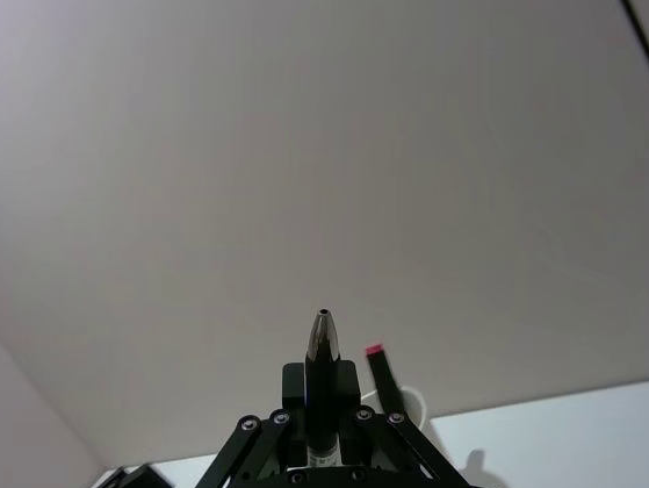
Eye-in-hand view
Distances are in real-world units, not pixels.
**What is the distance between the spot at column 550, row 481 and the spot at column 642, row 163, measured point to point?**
The straight-line distance between the spot at column 550, row 481 and the spot at column 642, row 163 is 24.0 centimeters.

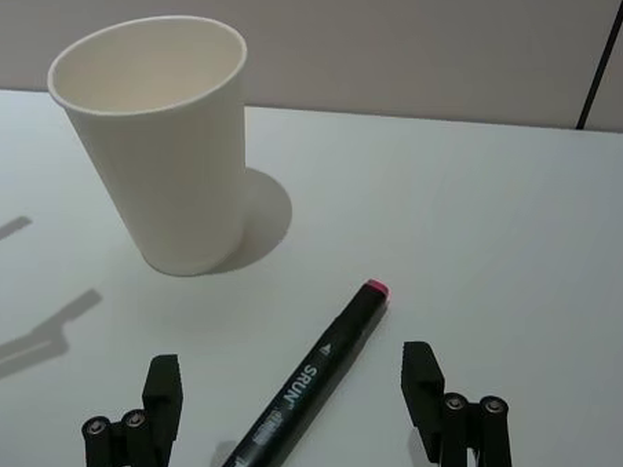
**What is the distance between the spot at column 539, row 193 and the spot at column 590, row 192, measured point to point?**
The straight-line distance between the spot at column 539, row 193 and the spot at column 590, row 192 is 2.9 centimeters.

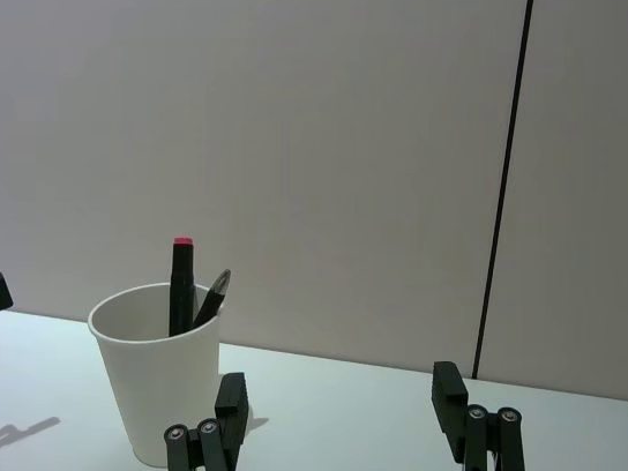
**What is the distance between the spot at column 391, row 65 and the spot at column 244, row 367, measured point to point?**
The straight-line distance between the spot at column 391, row 65 and the spot at column 244, row 367 is 31.0 centimeters.

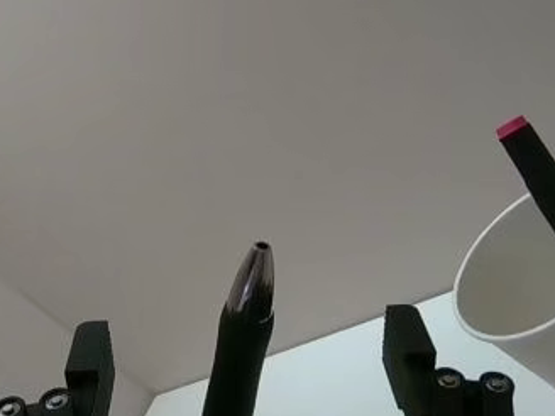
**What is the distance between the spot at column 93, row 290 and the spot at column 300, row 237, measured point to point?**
The straight-line distance between the spot at column 93, row 290 and the spot at column 300, row 237 is 31.8 centimeters.

